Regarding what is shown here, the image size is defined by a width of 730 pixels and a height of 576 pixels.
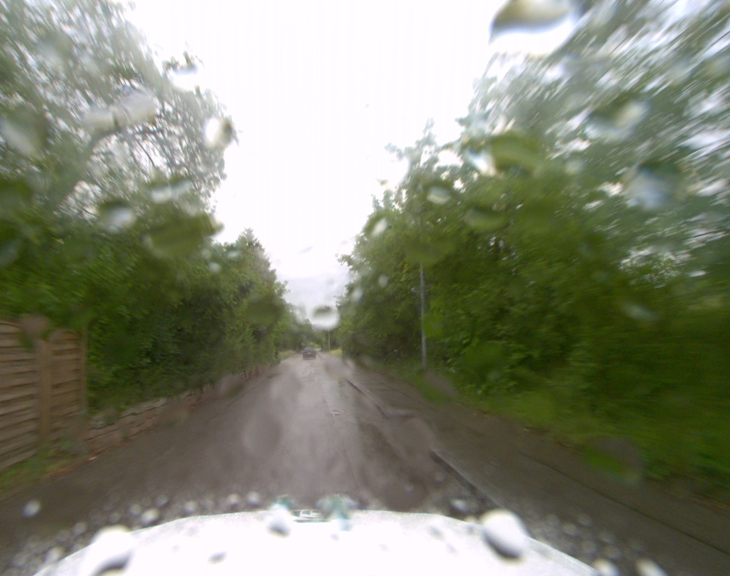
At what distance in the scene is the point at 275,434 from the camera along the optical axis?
7467mm

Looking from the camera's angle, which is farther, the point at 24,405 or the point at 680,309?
the point at 680,309

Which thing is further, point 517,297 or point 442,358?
point 442,358

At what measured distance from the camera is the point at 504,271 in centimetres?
938

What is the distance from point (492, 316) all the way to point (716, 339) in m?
3.89

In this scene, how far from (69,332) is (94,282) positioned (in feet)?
2.81

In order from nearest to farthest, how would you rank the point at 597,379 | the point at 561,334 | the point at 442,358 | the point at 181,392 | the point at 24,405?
1. the point at 24,405
2. the point at 597,379
3. the point at 561,334
4. the point at 181,392
5. the point at 442,358

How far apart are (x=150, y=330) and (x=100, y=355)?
10.1ft

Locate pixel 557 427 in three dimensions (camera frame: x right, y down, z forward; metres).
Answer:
(2.56, 1.89, 6.05)

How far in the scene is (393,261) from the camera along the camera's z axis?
59.5 ft

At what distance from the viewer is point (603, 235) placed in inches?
221

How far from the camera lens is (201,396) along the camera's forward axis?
38.4ft

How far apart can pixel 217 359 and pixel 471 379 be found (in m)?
7.22

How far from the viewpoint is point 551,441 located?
591 cm

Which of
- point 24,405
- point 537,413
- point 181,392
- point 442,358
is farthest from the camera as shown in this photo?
point 442,358

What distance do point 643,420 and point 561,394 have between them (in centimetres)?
174

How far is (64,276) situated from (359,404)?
7583mm

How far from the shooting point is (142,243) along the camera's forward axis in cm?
749

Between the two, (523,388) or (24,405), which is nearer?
(24,405)

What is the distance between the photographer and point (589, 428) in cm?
551

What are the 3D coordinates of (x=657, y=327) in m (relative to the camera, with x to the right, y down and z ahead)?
(3.85, 0.57, 6.36)

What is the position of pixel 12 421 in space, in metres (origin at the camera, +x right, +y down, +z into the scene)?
(-4.31, 1.58, 4.55)

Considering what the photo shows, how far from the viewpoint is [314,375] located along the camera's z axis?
2485cm
